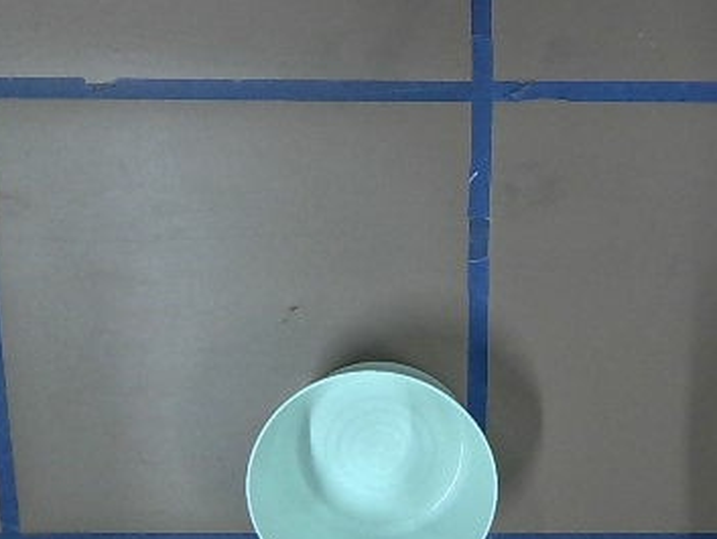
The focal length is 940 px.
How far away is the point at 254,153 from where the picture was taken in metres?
0.468

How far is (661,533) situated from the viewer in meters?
0.496

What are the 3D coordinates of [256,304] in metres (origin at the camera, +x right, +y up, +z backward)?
(-0.050, -0.017, -0.487)

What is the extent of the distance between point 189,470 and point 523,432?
0.574ft

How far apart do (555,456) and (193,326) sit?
0.198m

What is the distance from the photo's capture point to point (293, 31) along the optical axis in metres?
0.451

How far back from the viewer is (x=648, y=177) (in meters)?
0.449

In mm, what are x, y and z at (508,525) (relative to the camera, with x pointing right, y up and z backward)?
(80, -136, -503)

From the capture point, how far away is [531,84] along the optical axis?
44.5cm

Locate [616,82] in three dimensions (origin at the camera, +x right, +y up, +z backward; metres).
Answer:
(0.123, 0.090, -0.440)

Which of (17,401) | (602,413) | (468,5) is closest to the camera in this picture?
(468,5)

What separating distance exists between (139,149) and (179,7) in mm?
72

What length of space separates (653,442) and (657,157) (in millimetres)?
150

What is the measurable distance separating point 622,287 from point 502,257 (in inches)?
2.47

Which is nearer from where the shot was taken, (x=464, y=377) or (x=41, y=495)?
(x=464, y=377)

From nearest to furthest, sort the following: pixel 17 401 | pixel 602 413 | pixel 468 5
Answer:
pixel 468 5 < pixel 602 413 < pixel 17 401

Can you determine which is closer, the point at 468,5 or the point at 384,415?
the point at 468,5

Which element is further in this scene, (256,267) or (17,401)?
(17,401)

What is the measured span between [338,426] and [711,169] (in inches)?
9.02

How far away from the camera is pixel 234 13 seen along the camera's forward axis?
452mm

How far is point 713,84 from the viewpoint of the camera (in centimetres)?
43.5

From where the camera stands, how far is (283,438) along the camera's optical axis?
48.3 centimetres

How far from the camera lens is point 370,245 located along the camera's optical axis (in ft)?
1.553
